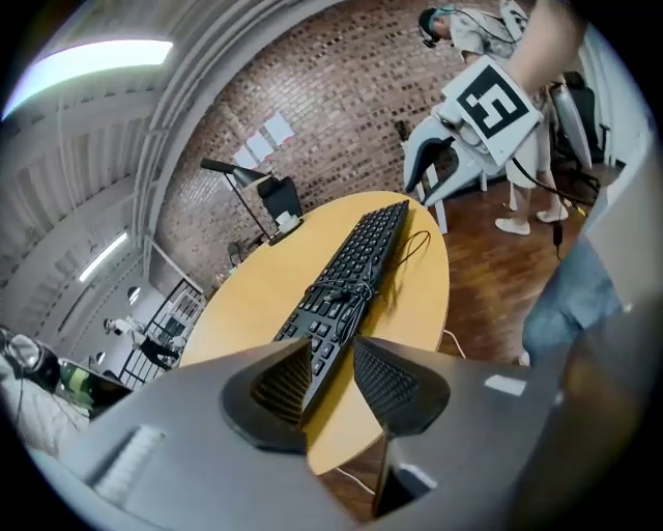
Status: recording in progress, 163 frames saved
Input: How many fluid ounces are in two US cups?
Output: There are 16 US fluid ounces in two US cups.
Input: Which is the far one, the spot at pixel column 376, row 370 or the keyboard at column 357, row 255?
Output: The keyboard at column 357, row 255
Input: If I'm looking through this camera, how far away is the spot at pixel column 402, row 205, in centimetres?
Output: 30.9 centimeters
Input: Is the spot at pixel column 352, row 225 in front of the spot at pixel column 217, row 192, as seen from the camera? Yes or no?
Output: Yes
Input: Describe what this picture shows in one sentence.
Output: A wide-angle view past two dark gripper jaws shows a black keyboard with its cable bundled on a rounded yellow table, in a room with a brick wall and people in the background.
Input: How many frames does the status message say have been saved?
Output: 163 frames
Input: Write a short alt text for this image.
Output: Gripper reaching for a keyboard on a table
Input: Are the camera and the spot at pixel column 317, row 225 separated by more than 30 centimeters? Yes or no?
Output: Yes
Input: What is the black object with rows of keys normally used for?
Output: It is normally used for typing text and commands into a computer.
